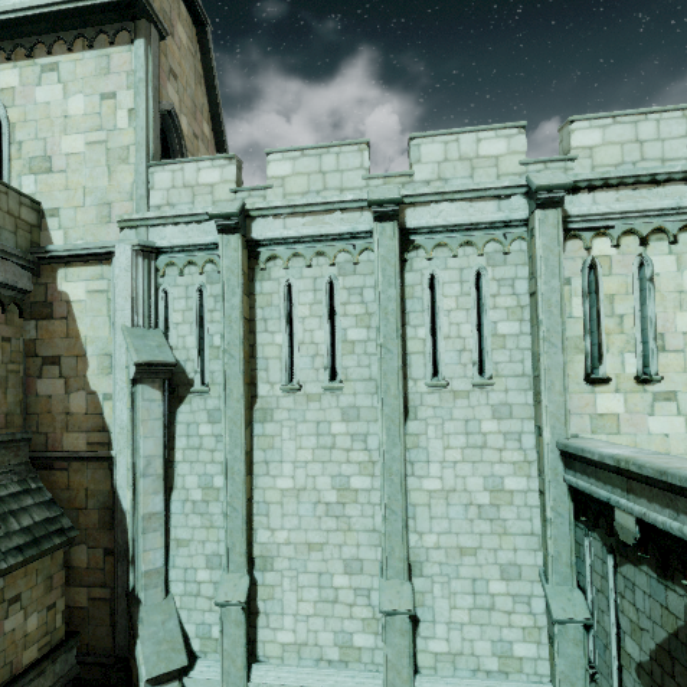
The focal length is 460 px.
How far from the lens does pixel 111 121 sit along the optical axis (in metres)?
11.3

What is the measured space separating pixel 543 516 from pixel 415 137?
8.37m

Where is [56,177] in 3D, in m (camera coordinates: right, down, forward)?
(-7.07, -4.04, 11.22)

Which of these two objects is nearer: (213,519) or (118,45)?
(213,519)

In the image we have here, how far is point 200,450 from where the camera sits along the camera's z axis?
10.3 metres

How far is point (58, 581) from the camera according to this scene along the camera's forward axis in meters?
9.44

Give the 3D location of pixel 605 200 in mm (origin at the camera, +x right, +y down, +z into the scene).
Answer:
(5273, -2833, 10068)

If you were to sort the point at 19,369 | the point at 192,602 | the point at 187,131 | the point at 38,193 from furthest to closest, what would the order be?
the point at 187,131 > the point at 38,193 > the point at 19,369 > the point at 192,602

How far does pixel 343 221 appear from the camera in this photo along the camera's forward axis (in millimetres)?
10482

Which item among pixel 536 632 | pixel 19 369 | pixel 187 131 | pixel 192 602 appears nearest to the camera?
pixel 536 632

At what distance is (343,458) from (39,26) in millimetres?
12689

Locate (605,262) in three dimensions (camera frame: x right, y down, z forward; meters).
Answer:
(5.39, -1.61, 10.18)

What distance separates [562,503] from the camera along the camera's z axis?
9134mm

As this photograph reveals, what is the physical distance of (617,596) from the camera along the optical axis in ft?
24.9

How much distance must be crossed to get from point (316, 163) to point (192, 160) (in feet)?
9.63

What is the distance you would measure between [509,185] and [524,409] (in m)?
4.67

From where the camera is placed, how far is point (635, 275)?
10.1 m

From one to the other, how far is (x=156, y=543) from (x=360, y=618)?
4.73 m

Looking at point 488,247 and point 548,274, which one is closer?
point 548,274

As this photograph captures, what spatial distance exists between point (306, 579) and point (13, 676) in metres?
5.98

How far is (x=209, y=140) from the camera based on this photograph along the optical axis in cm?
1618

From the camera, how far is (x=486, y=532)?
950 centimetres
